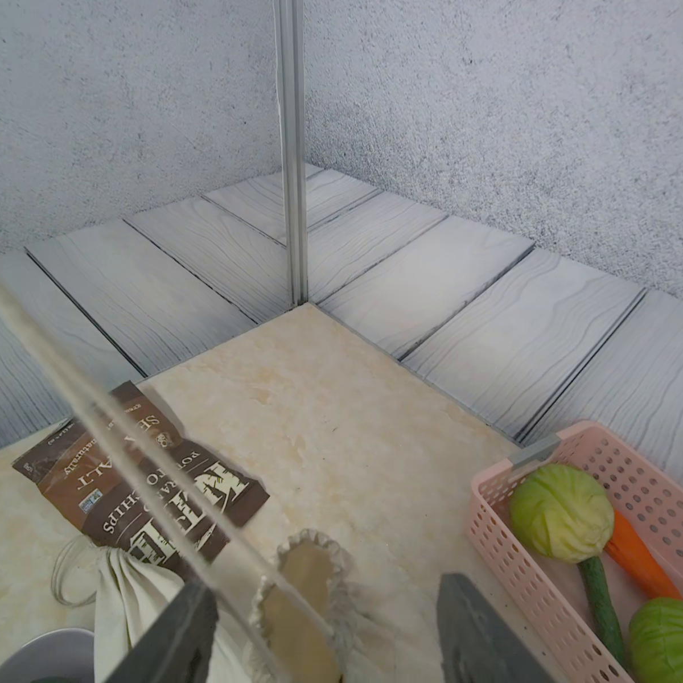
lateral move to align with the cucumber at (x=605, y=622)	10.4 in to the right
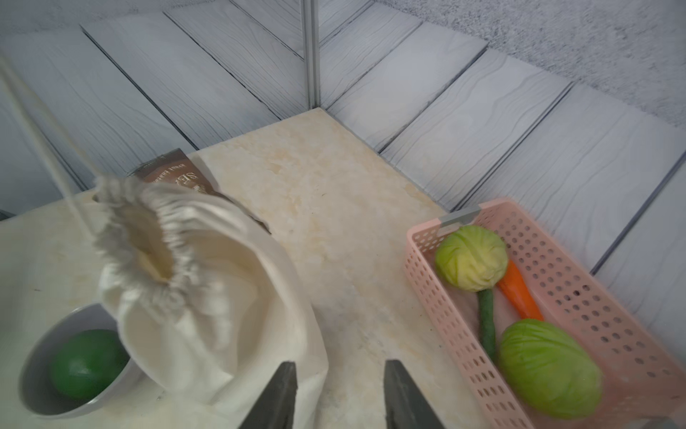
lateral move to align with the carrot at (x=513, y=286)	10.2 in to the right
